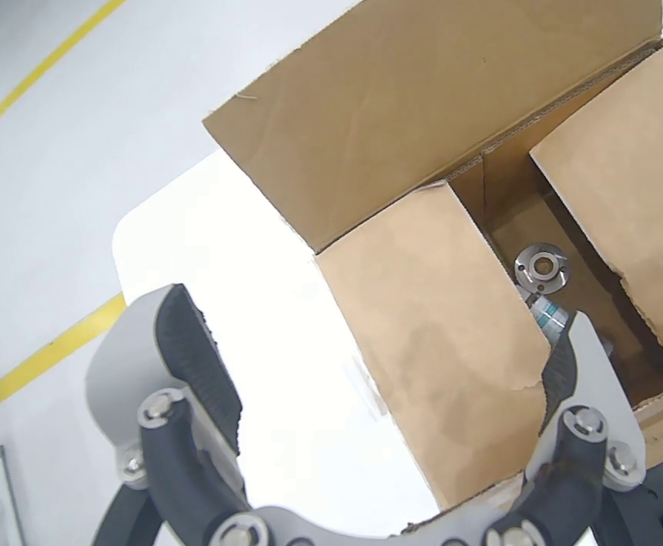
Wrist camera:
Relative to the camera, the spot at pixel x=391, y=231 sits at a depth of 29 cm.
The camera sees the spot at pixel x=372, y=493 at a depth of 40 cm.
The spot at pixel x=433, y=398 has a depth from the camera of 25 cm.
Comparing how far the spot at pixel x=1, y=391 and the spot at pixel x=306, y=174 are from the camera, the farther is the spot at pixel x=1, y=391.
